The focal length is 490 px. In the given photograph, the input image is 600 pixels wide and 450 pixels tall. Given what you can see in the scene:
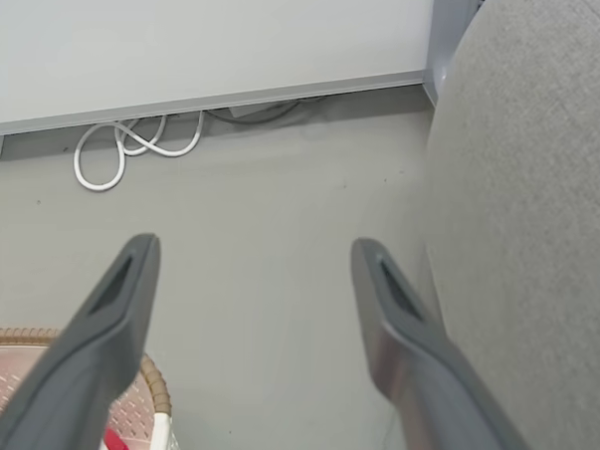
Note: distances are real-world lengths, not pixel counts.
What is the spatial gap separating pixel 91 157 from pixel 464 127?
58.5 centimetres

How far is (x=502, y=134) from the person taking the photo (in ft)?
0.823

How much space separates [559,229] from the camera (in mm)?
200

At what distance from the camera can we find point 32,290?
554 millimetres

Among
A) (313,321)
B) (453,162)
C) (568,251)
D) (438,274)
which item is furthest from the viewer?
(313,321)

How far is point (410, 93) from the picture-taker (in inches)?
29.87

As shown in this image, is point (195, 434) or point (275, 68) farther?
point (275, 68)

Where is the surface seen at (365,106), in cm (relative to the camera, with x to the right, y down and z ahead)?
(9.7, -18.1, 74.8)

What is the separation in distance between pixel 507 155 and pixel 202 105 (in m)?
0.501

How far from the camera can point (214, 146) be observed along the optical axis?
709 mm

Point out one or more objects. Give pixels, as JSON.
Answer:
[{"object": "white cable", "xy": [117, 152]}]

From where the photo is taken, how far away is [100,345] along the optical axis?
75mm

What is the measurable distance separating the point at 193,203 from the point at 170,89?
0.159 metres

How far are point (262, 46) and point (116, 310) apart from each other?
581 millimetres

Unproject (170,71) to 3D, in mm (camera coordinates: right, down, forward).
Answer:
(-170, -201, 622)

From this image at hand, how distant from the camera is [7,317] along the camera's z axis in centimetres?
52.7

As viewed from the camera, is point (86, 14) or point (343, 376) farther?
point (86, 14)

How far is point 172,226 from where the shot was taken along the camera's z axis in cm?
60.6
